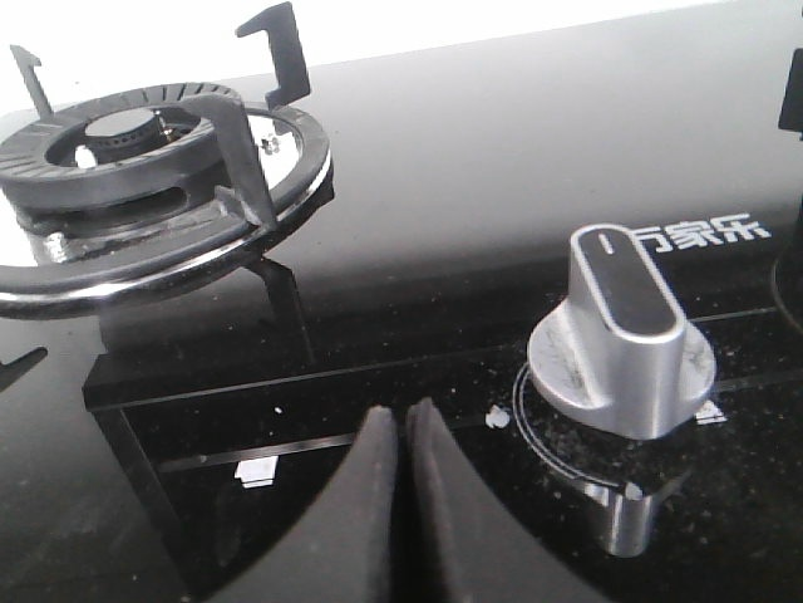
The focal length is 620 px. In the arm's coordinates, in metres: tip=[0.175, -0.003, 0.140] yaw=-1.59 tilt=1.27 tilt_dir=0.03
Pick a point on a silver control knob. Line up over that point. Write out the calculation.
Silver control knob: pixel (617, 333)
Where the gripper would land: (415, 541)
Error right in the picture ≈ 0.046 m
Error up in the picture ≈ 0.022 m
Picture right, in the arm's axes = (cos(yaw), sin(yaw)) = (cos(-1.59), sin(-1.59)) = (-0.019, -1.000)
Picture up, in the arm's axes = (-sin(yaw), cos(yaw)) = (1.000, -0.019)
Move = error right × picture right + error up × picture up = 0.046 × (-0.019, -1.000) + 0.022 × (1.000, -0.019) = (0.021, -0.046) m
Target = tip + move = (0.175, -0.003) + (0.021, -0.046) = (0.196, -0.049) m
Distance to move = √(0.021² + (-0.046)²) = 0.051 m
Already lined up (within 0.02 m)? 0.051 ≥ 0.02, so no
